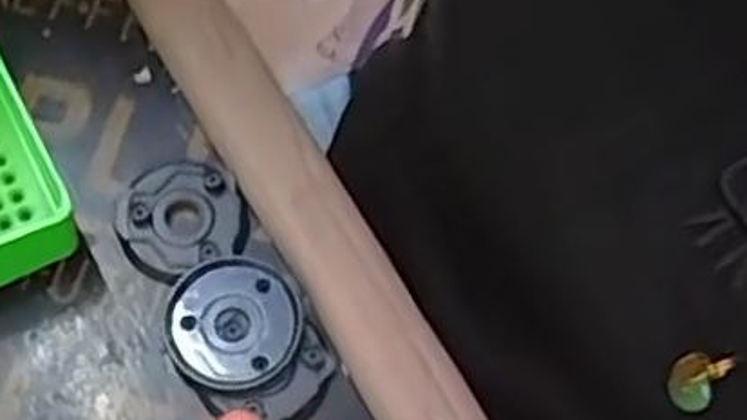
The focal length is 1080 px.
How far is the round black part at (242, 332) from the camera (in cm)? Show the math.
Endpoints: (165, 324), (304, 324)
Real span ≈ 4.4 cm
Span in the image = 304 - 165 = 139 px
Distance = focal length · real span / span in the image = 1080 · 4.4 / 139 = 34.2 cm
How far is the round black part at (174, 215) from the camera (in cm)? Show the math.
Endpoints: (121, 245), (240, 192)
Real span ≈ 4.2 cm
Span in the image = √((240 - 121)² + (245 - 192)²) = 130 px
Distance = focal length · real span / span in the image = 1080 · 4.2 / 130 = 34.9 cm
